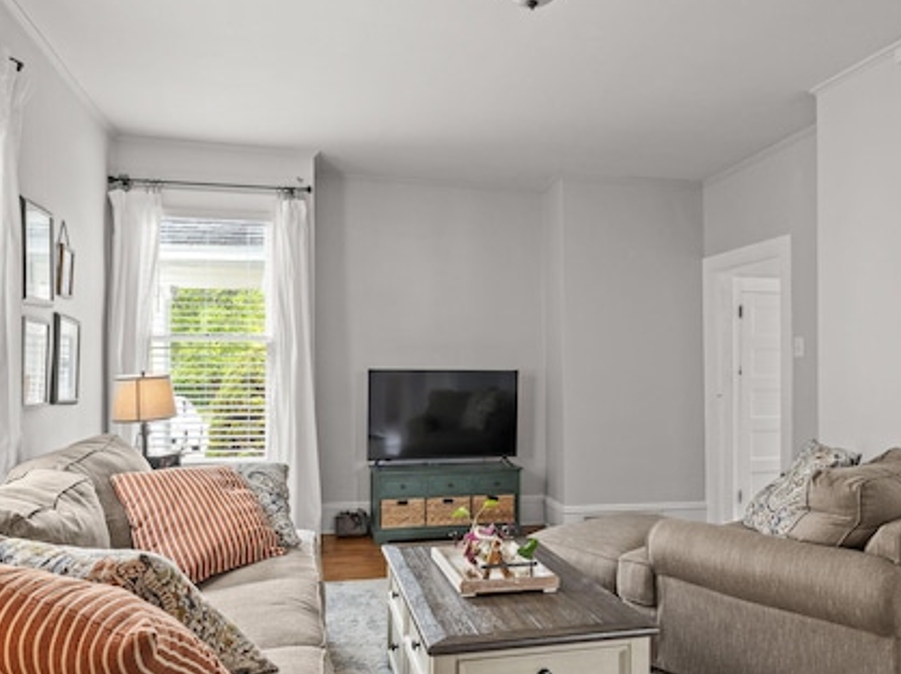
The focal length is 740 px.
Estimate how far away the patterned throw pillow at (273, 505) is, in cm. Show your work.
Endpoints: (248, 461), (297, 546)
Physical size: about 41.0 cm
Apparent size = sqrt((297 - 248)^2 + (546 - 461)^2) = 98 px
Distance from the camera = focal length * physical size / apparent size = 740 * 41.0 / 98 = 309.6 cm
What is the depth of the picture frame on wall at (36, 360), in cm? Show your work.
Endpoints: (36, 318), (36, 405)
Physical size: about 38.7 cm
Apparent size = 405 - 318 = 87 px
Distance from the camera = focal length * physical size / apparent size = 740 * 38.7 / 87 = 329.2 cm
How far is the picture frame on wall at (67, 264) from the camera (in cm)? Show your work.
Endpoints: (66, 221), (65, 298)
Physical size: about 38.0 cm
Apparent size = sqrt((66 - 65)^2 + (298 - 221)^2) = 77 px
Distance from the camera = focal length * physical size / apparent size = 740 * 38.0 / 77 = 365.2 cm
